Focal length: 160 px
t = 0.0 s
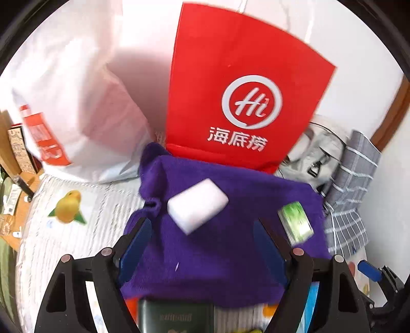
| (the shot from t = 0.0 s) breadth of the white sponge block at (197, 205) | 5.5 cm |
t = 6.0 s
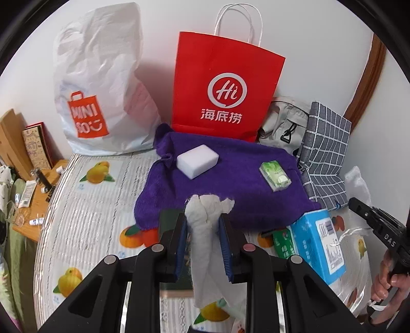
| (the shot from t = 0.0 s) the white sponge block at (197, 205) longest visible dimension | 8.5 cm |
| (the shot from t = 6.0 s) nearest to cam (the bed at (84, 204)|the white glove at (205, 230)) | the white glove |
